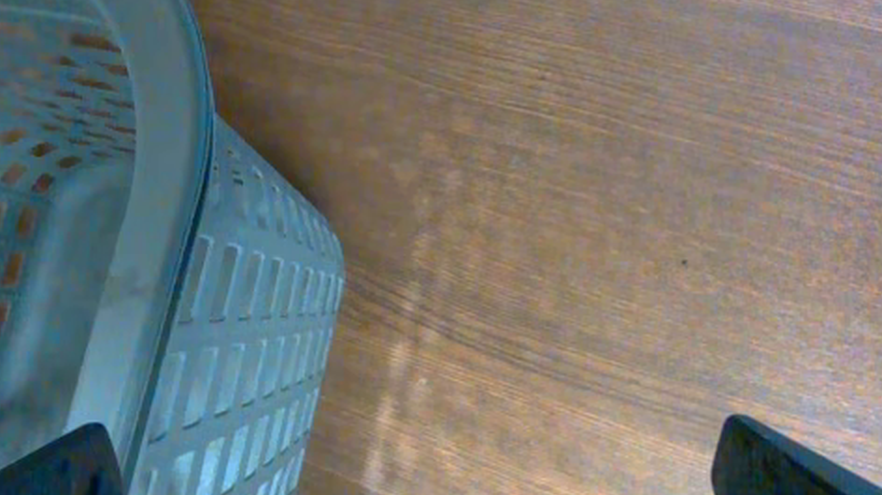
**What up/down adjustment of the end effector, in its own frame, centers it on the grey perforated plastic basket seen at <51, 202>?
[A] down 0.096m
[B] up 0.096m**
[A]

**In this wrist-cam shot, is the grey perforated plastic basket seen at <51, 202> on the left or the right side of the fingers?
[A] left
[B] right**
[A]

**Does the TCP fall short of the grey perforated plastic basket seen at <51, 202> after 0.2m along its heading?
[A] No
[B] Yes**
[B]

